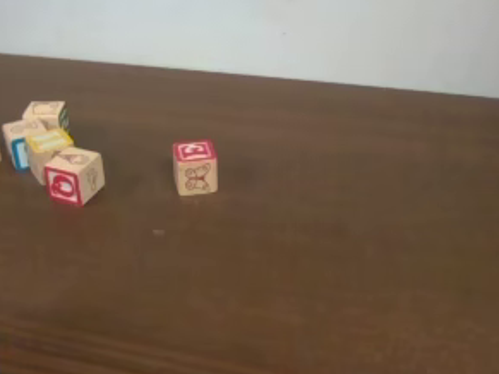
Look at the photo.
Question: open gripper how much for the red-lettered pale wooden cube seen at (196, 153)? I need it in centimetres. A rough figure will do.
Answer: Roughly 3 centimeters

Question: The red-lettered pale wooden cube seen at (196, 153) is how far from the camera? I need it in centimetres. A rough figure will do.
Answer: Roughly 42 centimeters

